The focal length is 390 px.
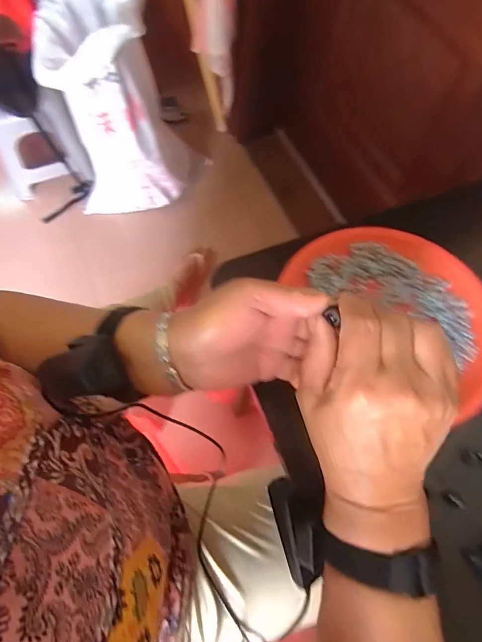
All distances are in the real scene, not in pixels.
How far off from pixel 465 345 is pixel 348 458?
19.7 cm

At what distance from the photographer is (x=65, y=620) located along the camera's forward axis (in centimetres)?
19.0

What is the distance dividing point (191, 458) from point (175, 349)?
2.940 ft

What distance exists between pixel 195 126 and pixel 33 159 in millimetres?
650

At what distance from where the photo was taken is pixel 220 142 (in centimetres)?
157.6

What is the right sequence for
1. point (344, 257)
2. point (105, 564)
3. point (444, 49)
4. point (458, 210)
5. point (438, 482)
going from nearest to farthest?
1. point (105, 564)
2. point (438, 482)
3. point (344, 257)
4. point (458, 210)
5. point (444, 49)

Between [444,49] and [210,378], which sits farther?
[444,49]

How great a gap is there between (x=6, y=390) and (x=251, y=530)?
339 mm

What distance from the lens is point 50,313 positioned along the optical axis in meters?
0.315

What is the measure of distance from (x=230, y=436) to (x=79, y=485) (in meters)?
0.854

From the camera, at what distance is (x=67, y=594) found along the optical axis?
20.0cm

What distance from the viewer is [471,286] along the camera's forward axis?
0.386 meters

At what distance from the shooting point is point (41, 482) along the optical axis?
22.9cm

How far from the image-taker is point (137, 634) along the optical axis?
0.225m

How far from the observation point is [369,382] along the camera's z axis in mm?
219

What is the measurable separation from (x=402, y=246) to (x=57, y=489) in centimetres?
37.1

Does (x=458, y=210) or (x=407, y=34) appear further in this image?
(x=407, y=34)

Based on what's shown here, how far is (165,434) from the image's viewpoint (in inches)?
42.02

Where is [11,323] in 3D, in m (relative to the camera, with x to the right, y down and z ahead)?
(-0.197, 0.003, 0.308)

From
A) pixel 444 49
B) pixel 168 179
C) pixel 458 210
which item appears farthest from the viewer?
pixel 168 179

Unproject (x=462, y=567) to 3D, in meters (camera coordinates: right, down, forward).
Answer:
(0.171, 0.196, 0.324)

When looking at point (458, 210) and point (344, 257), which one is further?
point (458, 210)

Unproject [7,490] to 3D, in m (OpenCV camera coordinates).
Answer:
(-0.136, 0.098, 0.208)
